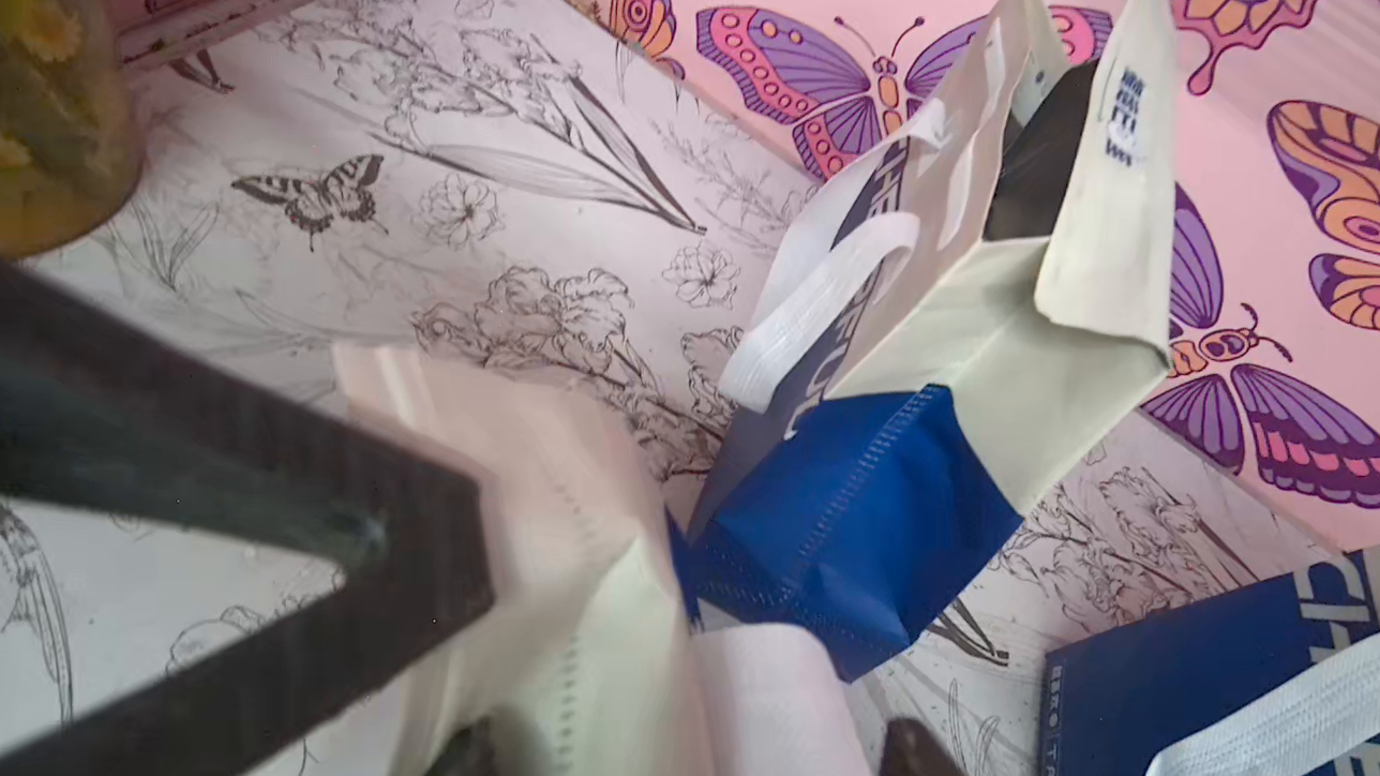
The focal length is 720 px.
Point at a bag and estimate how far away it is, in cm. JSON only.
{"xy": [959, 334], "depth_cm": 24.4}
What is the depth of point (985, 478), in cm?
25.8
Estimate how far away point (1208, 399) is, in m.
0.62
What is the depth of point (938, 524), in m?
0.30
